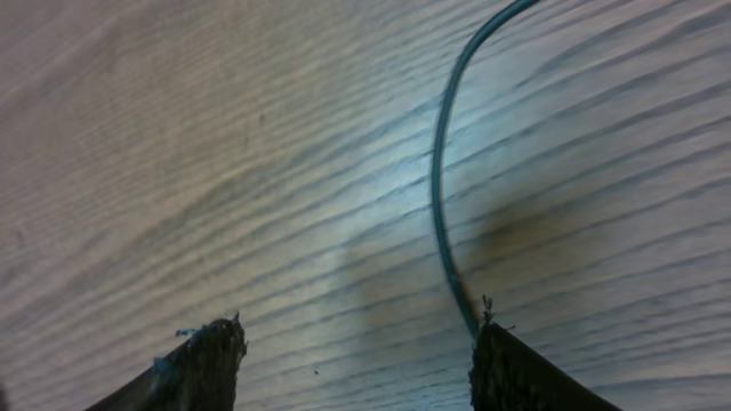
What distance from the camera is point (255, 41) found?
6.73 inches

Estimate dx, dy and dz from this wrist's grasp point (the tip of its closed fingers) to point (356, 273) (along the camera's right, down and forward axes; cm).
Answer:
(-0.2, -0.5, 6.3)

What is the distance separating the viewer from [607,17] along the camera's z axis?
0.13 metres

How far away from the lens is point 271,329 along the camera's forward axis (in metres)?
0.17

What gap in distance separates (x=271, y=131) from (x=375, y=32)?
63 millimetres

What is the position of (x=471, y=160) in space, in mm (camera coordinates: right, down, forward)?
(42, -17, 144)

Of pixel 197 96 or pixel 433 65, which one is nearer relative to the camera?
pixel 433 65

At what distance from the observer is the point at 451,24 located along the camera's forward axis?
0.14 m

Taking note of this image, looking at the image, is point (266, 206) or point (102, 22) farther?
point (102, 22)

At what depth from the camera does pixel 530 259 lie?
0.14m

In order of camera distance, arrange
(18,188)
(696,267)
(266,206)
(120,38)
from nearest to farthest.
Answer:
(696,267) < (266,206) < (120,38) < (18,188)

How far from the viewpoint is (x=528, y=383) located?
0.07 metres

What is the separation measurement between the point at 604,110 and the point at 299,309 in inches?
5.69

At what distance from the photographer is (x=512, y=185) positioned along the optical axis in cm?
14.0

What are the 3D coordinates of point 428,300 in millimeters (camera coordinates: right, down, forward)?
(27, 39, 149)

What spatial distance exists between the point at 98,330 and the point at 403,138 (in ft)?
0.64

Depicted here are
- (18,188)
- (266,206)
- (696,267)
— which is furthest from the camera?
(18,188)

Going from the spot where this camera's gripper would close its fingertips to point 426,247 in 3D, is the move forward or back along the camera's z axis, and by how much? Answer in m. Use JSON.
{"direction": "forward", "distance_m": 0.055}

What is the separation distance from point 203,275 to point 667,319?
0.19 meters

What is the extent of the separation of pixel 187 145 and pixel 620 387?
0.683 ft

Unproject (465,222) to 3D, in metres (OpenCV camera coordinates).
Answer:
(0.040, 0.007, 0.145)

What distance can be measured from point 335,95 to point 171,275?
0.12 meters

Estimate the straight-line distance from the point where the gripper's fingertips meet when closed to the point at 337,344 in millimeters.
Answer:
72

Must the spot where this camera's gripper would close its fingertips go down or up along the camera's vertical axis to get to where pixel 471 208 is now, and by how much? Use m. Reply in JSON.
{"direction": "up", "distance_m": 0.033}

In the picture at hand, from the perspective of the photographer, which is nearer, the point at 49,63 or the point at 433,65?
the point at 433,65

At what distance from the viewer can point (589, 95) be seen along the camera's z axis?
13.2cm

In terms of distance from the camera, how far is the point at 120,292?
0.20 m
